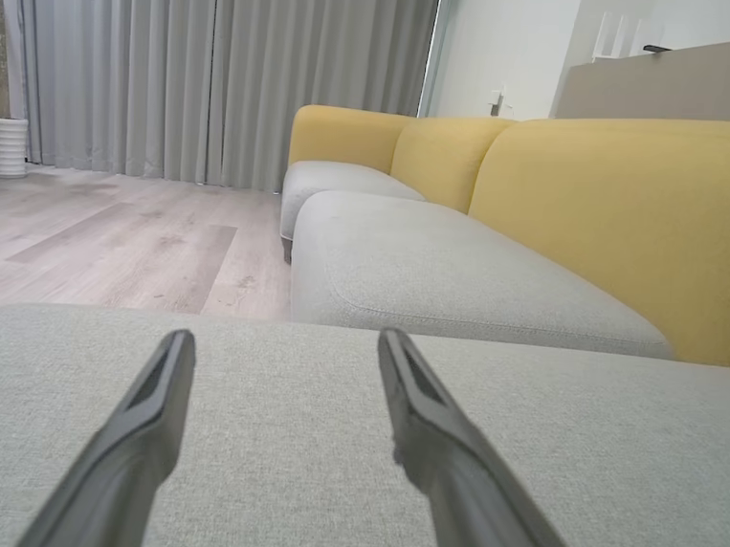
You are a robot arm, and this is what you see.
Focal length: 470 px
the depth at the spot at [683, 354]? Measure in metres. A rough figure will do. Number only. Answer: 0.8
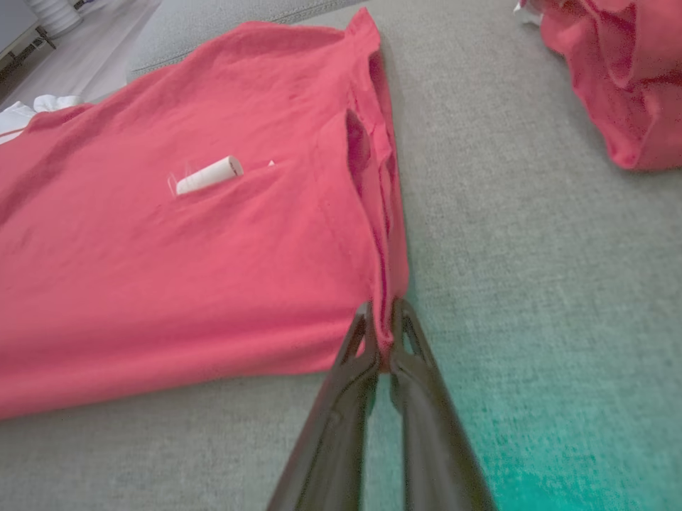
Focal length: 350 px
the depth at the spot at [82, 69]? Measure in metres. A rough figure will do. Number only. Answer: 1.9
